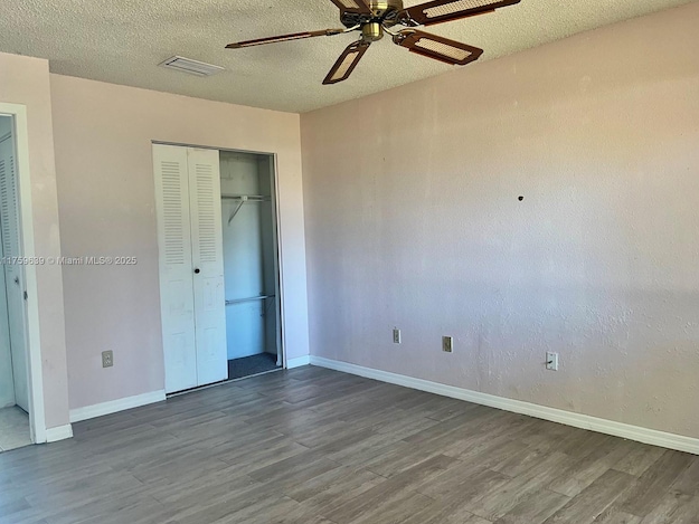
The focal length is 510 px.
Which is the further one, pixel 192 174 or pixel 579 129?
pixel 192 174

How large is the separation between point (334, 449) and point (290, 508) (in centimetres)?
67

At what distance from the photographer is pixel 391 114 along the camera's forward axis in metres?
4.14

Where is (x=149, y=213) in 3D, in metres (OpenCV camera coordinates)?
(-1.56, -0.37, 3.95)

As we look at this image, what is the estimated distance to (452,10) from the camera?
197 centimetres

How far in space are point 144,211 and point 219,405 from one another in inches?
62.9

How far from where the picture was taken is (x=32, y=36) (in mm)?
2791

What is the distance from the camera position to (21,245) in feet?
10.3

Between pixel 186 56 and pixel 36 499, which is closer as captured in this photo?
pixel 36 499

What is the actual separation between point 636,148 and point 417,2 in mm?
1497

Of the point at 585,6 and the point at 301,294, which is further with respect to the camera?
the point at 301,294

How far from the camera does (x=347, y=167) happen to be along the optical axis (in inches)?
179

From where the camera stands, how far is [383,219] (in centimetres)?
428

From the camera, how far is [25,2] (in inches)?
93.6

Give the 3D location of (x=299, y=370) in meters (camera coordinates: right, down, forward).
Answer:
(-0.48, 1.03, 4.82)

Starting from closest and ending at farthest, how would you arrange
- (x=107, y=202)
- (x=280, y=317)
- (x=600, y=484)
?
(x=600, y=484), (x=107, y=202), (x=280, y=317)

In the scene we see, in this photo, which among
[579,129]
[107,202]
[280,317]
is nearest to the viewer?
[579,129]

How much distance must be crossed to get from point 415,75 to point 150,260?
2470mm

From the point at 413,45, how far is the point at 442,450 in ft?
7.21

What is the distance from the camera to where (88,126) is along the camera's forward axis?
3.63 meters

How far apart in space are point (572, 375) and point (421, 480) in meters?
1.29

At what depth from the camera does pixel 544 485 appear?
8.25ft

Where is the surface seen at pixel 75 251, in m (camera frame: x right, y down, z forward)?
(-1.93, -0.07, 3.57)
